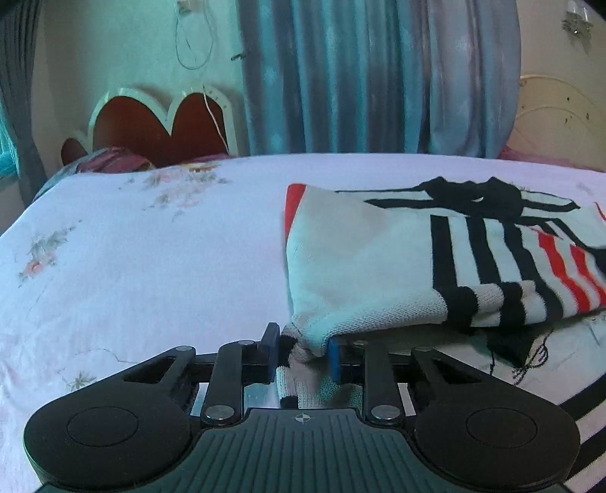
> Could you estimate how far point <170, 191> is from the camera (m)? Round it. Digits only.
0.33
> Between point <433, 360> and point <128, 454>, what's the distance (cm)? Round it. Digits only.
9
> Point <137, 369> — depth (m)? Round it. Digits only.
0.07
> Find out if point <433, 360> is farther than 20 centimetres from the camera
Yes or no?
No
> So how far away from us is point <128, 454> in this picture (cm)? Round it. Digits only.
4
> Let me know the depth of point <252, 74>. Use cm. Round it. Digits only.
113
